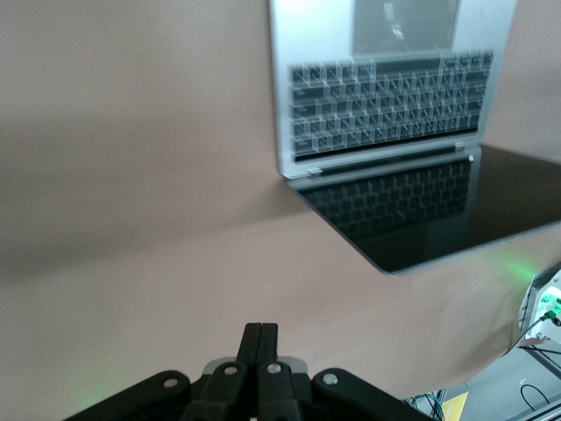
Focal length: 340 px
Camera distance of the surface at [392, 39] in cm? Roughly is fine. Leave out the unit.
37
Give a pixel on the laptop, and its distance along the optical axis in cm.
[386, 97], 40 cm
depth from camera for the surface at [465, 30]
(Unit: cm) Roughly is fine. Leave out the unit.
40
